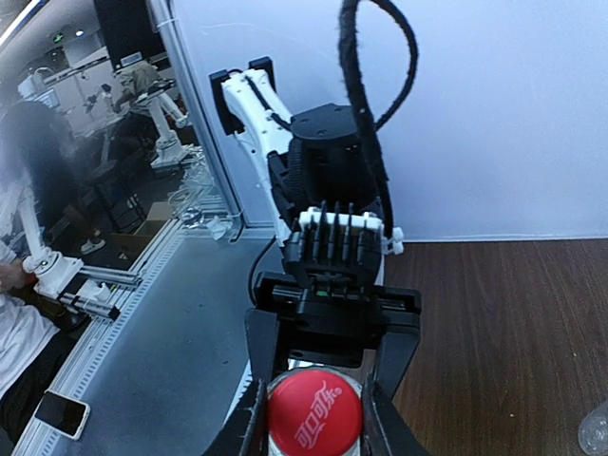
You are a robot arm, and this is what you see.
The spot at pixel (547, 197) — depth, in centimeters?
55.5 centimeters.
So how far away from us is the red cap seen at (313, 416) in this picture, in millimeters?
The depth is 79 millimeters.
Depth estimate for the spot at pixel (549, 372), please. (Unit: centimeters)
The depth is 35.5 centimeters.
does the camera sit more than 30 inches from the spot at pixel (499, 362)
No
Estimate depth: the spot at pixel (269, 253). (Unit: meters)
Its depth is about 0.714 meters.
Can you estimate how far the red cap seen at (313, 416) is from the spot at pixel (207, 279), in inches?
Somewhere around 25.6 inches.
